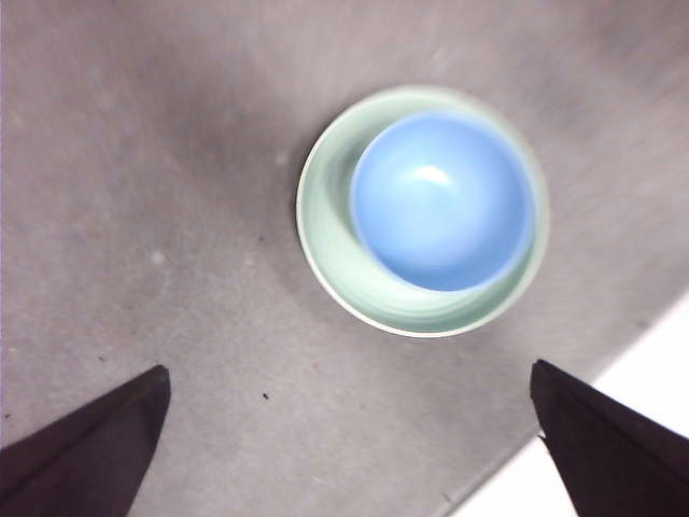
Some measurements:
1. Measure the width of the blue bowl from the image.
13.5 centimeters.
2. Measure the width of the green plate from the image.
20.2 centimeters.
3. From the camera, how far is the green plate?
38.8 centimeters.
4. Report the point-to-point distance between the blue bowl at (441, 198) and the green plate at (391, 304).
9.8 centimeters.
